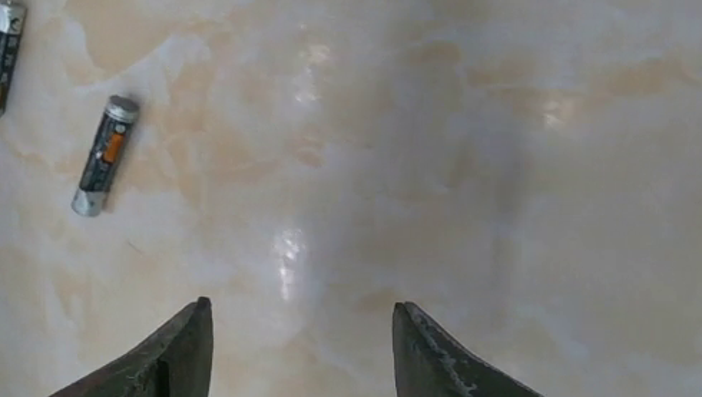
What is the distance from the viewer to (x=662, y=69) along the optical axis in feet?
0.476

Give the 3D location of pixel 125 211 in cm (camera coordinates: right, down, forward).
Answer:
(-7.8, 0.4, 21.0)

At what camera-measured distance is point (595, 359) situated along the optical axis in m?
0.161

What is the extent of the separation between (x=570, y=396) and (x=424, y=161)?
0.241 ft

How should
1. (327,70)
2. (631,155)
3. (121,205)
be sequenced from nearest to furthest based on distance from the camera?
(631,155), (327,70), (121,205)

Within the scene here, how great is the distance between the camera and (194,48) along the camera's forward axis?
0.619ft

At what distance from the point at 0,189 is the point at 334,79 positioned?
14.5 cm

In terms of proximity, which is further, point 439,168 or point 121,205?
point 121,205

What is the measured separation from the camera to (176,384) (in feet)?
0.337

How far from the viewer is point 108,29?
0.654 ft

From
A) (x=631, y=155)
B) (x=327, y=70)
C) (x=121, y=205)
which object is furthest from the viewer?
(x=121, y=205)

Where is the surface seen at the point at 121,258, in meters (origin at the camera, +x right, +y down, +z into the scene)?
(-0.081, 0.021, 0.214)

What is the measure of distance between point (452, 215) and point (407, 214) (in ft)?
0.040

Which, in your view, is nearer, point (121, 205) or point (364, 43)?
point (364, 43)

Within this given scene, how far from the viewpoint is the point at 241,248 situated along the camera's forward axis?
19.5 centimetres

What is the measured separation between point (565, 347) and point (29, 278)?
0.195m

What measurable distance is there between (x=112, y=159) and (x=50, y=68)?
0.140 feet

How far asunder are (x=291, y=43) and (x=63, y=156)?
0.322ft

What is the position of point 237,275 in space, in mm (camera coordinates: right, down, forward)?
(-37, 25, 197)

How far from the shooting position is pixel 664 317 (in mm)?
153

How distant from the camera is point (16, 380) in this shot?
0.247 meters

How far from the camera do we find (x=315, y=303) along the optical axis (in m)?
0.188

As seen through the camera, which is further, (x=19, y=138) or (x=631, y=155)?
(x=19, y=138)
